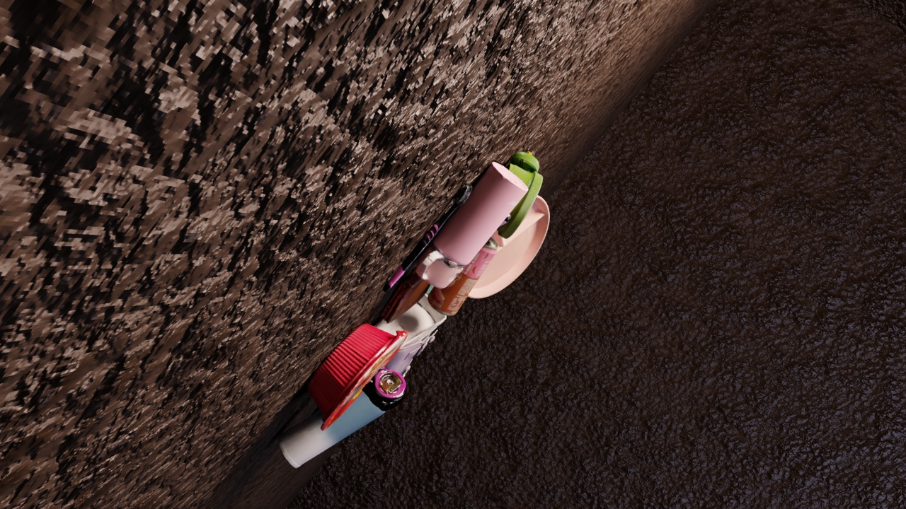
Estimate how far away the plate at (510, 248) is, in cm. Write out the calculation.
Opposite edges: (545, 201), (469, 298)
Actual size across the line of sight ≈ 23.0 cm
Size in pixels = √((545 − 469)² + (298 − 201)²) = 123 px
Focal length ≈ 650 px
Distance from the camera = focal length × actual size / size in pixels = 650 × 23.0 / 123 = 121.5 cm
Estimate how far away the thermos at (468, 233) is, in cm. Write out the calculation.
Opposite edges: (512, 172), (428, 282)
Actual size across the line of sight ≈ 20.1 cm
Size in pixels = √((512 − 428)² + (282 − 172)²) = 138 px
Distance from the camera = focal length × actual size / size in pixels = 650 × 20.1 / 138 = 94.7 cm
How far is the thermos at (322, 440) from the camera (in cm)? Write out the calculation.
Opposite edges: (284, 456), (372, 402)
Actual size across the line of sight ≈ 17.4 cm
Size in pixels = √((372 − 284)² + (456 − 402)²) = 103 px
Distance from the camera = focal length × actual size / size in pixels = 650 × 17.4 / 103 = 109.8 cm
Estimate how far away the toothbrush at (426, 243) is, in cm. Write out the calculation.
Opposite edges: (470, 185), (385, 291)
Actual size across the line of sight ≈ 18.3 cm
Size in pixels = √((470 − 385)² + (291 − 185)²) = 136 px
Distance from the camera = focal length × actual size / size in pixels = 650 × 18.3 / 136 = 87.5 cm
